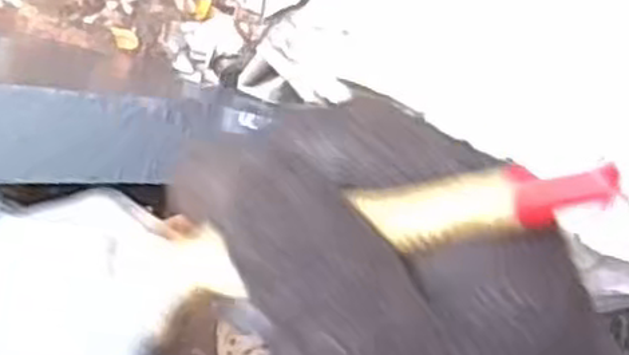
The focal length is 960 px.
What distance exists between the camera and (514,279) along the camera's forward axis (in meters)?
0.213

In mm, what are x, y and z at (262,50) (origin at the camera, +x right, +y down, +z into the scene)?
(-28, -68, 515)

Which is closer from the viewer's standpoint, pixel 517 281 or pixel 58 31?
pixel 517 281

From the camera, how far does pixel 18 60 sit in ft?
3.205

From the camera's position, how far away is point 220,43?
0.524m

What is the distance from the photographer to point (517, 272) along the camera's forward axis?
21.3 cm

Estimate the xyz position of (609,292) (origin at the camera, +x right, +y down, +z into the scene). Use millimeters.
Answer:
(103, 40, 349)

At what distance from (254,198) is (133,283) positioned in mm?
52

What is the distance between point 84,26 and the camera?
96.7cm

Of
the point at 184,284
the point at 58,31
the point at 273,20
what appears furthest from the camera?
the point at 58,31

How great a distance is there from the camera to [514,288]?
0.213 m

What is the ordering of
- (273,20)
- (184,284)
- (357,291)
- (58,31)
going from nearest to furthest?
(357,291)
(184,284)
(273,20)
(58,31)

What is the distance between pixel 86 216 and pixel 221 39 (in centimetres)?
28.5

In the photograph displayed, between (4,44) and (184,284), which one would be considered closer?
(184,284)

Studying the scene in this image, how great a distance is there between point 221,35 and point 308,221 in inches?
13.00

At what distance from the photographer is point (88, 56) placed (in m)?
0.970

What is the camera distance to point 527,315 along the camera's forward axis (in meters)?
0.211

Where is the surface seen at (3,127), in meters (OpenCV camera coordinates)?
(-0.183, -0.029, 0.555)

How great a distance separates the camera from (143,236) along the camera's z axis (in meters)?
0.245

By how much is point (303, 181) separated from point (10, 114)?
0.389 meters

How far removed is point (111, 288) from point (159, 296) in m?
0.015

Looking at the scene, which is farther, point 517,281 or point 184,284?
point 184,284
